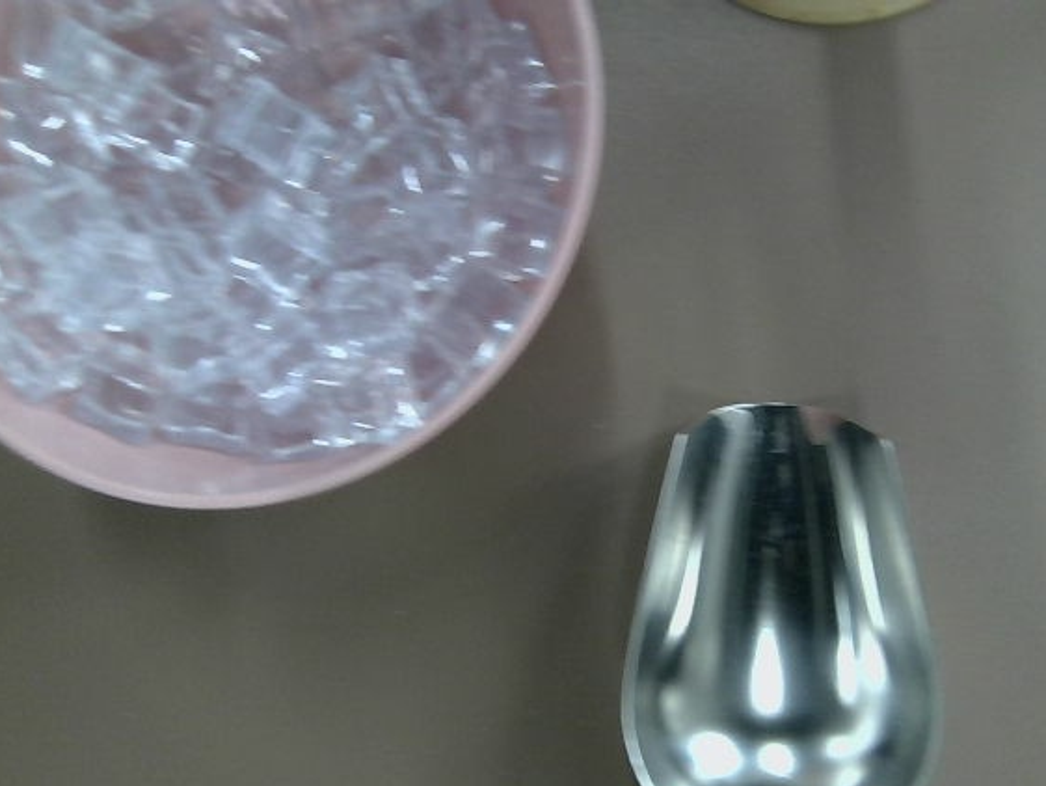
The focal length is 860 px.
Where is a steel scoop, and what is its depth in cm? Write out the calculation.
Location: (780, 699)
Edges: (630, 648), (931, 648)
Apparent size = 931 - 630 = 301 px
True size ≈ 9.7 cm
Depth = focal length × true size / apparent size = 860 × 9.7 / 301 = 27.7 cm
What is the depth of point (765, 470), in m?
0.290
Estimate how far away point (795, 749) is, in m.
0.276
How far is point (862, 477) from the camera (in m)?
0.288
